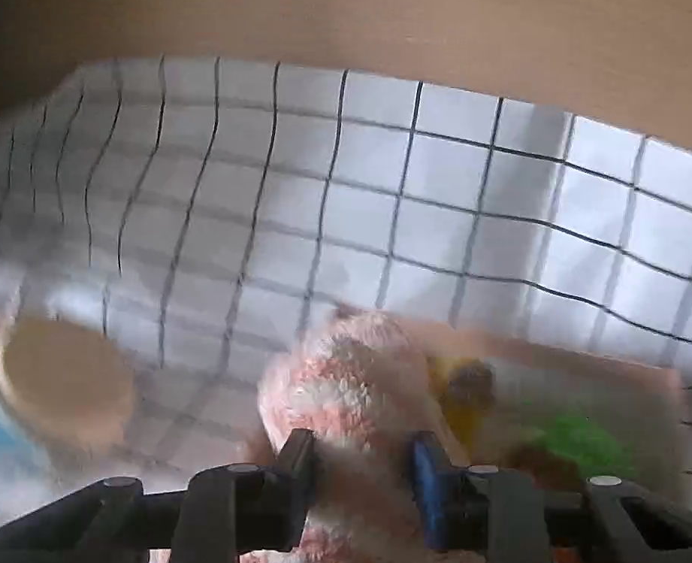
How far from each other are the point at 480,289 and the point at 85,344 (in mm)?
242

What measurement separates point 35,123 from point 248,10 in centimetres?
22.8

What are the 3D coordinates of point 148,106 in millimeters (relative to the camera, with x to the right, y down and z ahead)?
(-145, -130, 383)

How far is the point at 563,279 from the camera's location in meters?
0.321

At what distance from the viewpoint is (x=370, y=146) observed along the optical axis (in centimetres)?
33.2

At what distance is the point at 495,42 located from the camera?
28.4cm

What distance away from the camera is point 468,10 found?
28.1 centimetres

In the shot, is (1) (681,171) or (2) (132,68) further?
(2) (132,68)

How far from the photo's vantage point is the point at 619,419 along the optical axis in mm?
258

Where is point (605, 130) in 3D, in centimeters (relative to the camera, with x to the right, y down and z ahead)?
(14.1, -8.5, 27.9)

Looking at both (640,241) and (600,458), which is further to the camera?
(640,241)

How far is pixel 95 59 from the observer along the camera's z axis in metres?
0.387

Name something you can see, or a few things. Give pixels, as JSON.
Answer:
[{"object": "striped cloth", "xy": [352, 382]}]

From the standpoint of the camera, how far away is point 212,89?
0.363m

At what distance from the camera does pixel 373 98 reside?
12.74 inches

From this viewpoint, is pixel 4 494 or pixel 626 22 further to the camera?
pixel 4 494

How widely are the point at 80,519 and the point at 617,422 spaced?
260 millimetres
